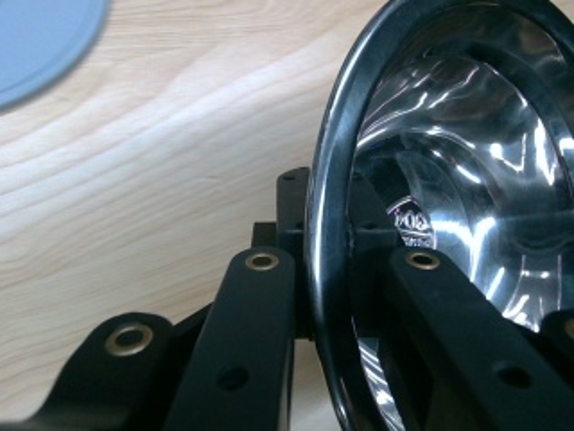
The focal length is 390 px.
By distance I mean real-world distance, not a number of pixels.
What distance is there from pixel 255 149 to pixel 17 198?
0.106 m

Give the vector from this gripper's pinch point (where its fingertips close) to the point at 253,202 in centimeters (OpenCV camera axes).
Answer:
(-2.3, -0.2, 8.4)

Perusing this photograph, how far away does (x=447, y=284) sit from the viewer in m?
0.070

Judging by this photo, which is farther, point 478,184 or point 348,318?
point 478,184

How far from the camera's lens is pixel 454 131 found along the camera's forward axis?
0.167 metres

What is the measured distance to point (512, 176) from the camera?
0.168m

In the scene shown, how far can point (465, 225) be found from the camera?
172 mm

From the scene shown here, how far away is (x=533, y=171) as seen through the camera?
16.6cm

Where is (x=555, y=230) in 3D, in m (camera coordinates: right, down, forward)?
(0.117, 0.007, 0.166)

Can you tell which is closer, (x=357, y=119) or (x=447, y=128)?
(x=357, y=119)

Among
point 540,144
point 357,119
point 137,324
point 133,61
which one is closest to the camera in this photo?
point 137,324

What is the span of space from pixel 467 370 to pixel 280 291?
3.2cm

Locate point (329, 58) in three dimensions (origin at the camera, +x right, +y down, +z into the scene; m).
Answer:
(0.025, -0.092, 0.228)

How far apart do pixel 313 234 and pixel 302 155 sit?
12.8cm

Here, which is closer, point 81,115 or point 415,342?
point 415,342

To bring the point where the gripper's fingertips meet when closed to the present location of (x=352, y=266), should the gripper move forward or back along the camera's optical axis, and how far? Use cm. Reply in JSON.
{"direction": "back", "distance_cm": 2.3}

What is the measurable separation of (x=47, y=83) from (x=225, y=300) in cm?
16.2

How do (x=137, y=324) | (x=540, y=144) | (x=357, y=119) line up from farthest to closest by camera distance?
(x=540, y=144) > (x=357, y=119) > (x=137, y=324)

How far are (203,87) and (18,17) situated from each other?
85 millimetres

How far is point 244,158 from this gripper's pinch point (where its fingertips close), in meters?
0.096

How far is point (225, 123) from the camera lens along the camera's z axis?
0.198 meters

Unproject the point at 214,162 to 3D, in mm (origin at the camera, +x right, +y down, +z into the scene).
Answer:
(-35, -26, 191)

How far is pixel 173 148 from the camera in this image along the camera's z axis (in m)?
0.186

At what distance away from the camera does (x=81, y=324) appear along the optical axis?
15.7 cm

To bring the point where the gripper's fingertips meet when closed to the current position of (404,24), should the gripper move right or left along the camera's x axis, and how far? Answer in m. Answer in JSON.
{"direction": "right", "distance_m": 0.022}

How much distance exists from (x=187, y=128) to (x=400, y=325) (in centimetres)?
15.1

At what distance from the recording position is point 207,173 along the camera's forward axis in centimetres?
18.8
